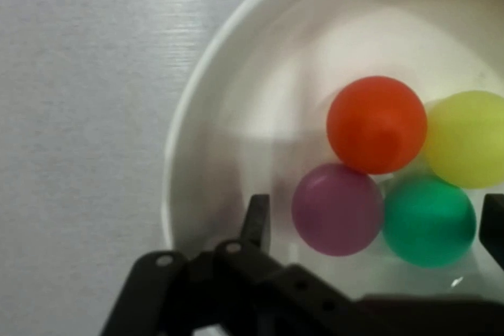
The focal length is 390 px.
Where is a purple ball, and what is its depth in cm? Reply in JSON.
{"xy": [336, 209], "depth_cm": 16.3}
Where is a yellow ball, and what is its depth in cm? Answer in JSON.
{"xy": [475, 140], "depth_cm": 14.9}
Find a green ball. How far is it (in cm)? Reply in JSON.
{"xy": [430, 221], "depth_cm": 15.9}
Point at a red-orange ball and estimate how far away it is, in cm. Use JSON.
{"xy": [377, 124], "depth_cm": 14.5}
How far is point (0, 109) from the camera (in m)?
0.190
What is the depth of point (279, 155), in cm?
17.5
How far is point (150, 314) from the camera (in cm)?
8.8
